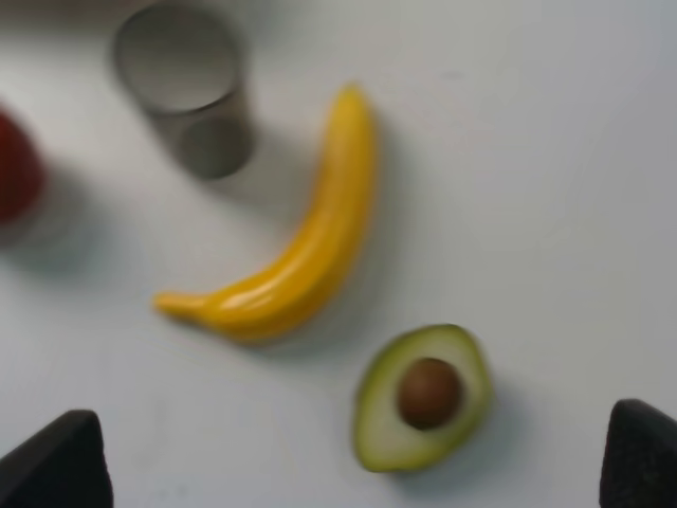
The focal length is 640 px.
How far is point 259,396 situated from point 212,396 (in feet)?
0.090

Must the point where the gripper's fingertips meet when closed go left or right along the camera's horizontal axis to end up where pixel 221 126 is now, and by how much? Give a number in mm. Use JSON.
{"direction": "left", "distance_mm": 66}

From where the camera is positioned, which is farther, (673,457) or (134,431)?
(134,431)

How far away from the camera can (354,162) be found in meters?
0.383

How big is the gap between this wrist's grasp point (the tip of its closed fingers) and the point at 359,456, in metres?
0.235

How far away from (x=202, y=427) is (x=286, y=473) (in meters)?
0.054

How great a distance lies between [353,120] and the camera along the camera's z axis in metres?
0.393

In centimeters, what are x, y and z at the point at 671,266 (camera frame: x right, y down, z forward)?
(21.5, 0.5, 41.3)

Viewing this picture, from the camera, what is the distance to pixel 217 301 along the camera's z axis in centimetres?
36.2

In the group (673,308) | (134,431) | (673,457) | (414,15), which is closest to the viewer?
(673,457)

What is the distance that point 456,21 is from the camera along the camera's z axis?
1.506 ft

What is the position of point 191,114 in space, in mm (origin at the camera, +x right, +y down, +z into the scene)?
(-72, -72, 323)

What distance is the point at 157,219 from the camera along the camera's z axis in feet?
1.311

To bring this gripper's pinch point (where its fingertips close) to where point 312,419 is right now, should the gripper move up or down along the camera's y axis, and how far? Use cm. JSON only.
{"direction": "down", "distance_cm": 6.3}

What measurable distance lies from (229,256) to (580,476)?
24.4cm

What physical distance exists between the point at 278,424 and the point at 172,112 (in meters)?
0.182

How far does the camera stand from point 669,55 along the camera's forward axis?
46.2cm

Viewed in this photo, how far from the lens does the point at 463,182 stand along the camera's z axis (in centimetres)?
42.2

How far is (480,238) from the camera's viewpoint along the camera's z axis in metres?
0.410

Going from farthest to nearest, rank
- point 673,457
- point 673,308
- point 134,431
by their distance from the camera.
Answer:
point 673,308, point 134,431, point 673,457

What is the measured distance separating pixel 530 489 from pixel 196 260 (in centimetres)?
23.8

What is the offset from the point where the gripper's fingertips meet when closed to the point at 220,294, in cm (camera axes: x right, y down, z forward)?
(-7.1, -1.0, 24.5)

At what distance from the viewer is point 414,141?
42.8 centimetres

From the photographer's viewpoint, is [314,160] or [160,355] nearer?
[160,355]

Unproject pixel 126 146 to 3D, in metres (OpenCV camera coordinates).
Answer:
(-0.135, -0.072, 0.413)

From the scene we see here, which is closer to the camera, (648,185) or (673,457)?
(673,457)

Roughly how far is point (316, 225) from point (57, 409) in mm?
179
